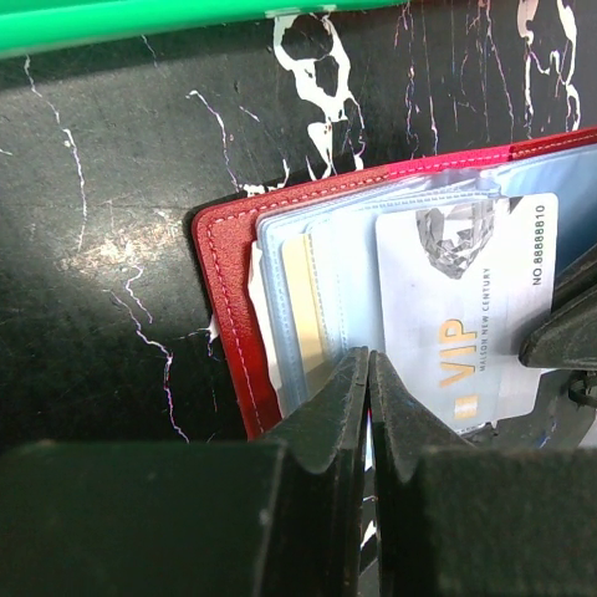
Sorting detections by x ascending, would the pale credit card at (465, 270) come after or before an object sitting exactly at the image centre?
after
The pale credit card at (465, 270) gets reached by a sideways scan starting at the image centre if the scan goes which way, left or right?
right
